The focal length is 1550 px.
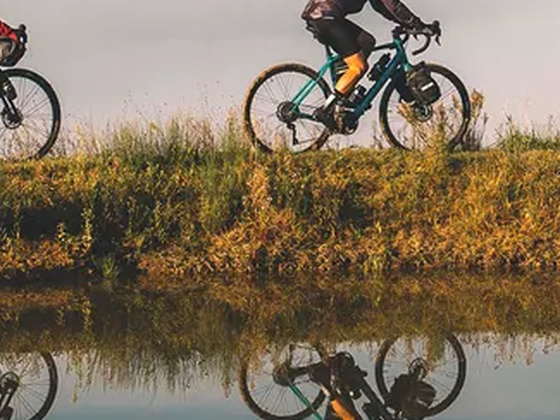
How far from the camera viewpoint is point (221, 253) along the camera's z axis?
43.5ft

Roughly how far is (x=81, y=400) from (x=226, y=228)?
4.69 m

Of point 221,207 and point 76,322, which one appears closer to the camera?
point 76,322

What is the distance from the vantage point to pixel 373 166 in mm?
14624

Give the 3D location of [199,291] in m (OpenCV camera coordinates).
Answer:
(-0.65, 0.66, 12.54)

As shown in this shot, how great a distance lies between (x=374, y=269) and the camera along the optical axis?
1328 centimetres

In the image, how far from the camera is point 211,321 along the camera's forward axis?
37.3ft

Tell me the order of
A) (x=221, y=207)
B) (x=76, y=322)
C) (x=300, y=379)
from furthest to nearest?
(x=221, y=207), (x=76, y=322), (x=300, y=379)

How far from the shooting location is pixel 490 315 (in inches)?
456

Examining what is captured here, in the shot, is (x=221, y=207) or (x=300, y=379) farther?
(x=221, y=207)

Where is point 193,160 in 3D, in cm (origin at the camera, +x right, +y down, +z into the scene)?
(-81, -46, 1452)

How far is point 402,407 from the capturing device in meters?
9.03

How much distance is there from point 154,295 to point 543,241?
11.8 ft

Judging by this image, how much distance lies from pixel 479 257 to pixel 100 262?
3.27 m

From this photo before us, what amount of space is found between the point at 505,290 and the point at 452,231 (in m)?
1.34

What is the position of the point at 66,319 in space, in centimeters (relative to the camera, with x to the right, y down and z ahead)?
(-158, 81, 1151)

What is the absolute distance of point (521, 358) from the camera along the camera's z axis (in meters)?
10.2

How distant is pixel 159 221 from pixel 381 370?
14.0 ft

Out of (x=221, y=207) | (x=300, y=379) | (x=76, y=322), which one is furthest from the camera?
(x=221, y=207)

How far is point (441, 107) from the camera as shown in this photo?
49.2ft

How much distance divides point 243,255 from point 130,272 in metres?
0.98

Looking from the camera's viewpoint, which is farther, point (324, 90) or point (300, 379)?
point (324, 90)

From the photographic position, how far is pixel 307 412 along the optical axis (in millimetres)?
8859
